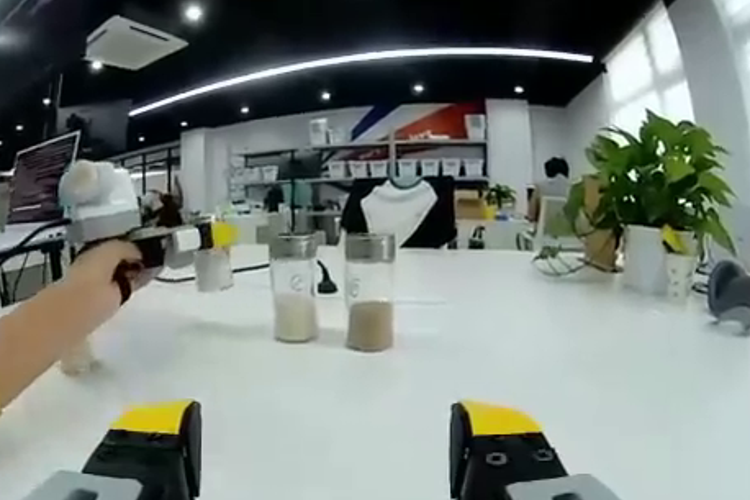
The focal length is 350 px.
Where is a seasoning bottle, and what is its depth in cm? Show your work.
Pixel: (367, 251)
Endpoints: (346, 293), (392, 293)
Apparent size = 392 - 346 = 46 px
True size ≈ 4.8 cm
Distance = focal length × true size / apparent size = 350 × 4.8 / 46 = 36.5 cm
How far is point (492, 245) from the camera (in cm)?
265.4
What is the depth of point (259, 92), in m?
5.093
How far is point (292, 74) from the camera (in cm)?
459.9
